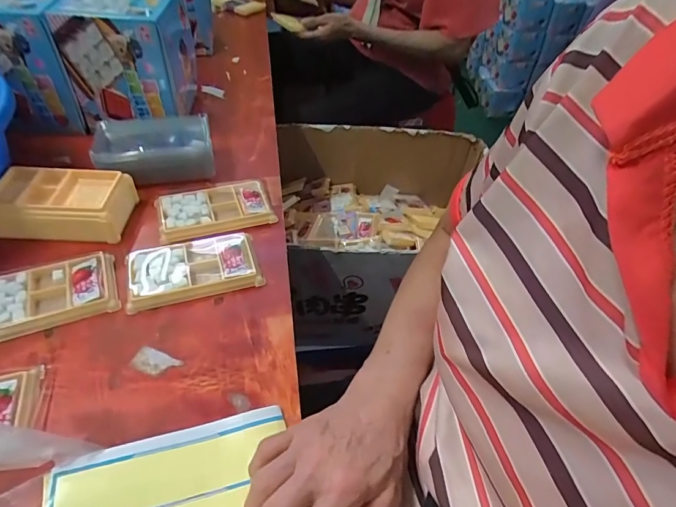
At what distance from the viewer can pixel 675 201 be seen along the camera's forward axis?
175 mm

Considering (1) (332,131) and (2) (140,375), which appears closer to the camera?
(2) (140,375)

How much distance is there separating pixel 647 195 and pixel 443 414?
18.5 centimetres

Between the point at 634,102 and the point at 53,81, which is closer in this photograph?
the point at 634,102

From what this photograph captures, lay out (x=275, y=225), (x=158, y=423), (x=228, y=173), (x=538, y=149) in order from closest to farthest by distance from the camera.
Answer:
(x=538, y=149) → (x=158, y=423) → (x=275, y=225) → (x=228, y=173)

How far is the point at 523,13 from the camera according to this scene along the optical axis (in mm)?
1924

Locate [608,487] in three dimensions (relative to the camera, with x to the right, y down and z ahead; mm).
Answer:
(116, 100, 180)

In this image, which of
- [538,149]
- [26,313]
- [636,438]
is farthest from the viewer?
[26,313]

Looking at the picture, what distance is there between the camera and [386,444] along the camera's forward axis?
303mm

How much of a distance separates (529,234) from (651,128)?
0.268 feet

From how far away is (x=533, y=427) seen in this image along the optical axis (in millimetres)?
209

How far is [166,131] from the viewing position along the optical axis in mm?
578

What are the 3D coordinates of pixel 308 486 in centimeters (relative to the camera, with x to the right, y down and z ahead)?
(-1.9, 15.2, 27.5)

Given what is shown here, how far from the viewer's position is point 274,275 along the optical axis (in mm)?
468

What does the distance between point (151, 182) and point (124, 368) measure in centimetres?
26.2

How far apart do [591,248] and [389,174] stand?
32.41 inches

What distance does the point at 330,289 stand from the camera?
742 mm

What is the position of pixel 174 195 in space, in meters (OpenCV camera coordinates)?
(-0.203, -0.073, 0.523)

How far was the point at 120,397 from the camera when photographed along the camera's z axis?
1.188 ft

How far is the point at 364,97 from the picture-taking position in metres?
1.135

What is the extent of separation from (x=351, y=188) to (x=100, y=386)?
73.9cm

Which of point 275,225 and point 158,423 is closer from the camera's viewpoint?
point 158,423

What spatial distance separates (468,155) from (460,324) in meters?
0.783
